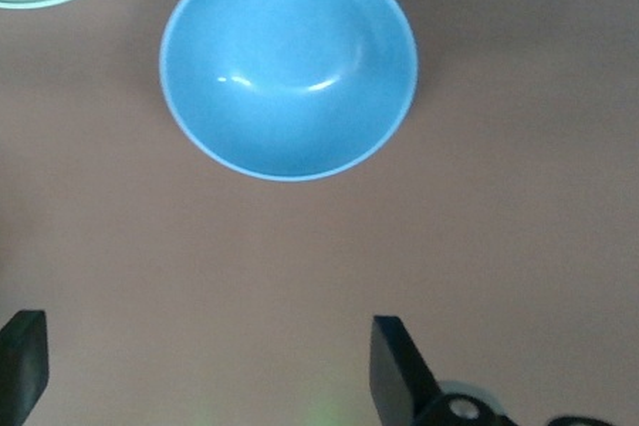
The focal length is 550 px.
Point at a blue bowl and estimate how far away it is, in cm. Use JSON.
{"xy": [288, 51], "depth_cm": 32.6}
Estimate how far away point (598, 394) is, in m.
0.485
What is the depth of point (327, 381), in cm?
51.7
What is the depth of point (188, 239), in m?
0.437
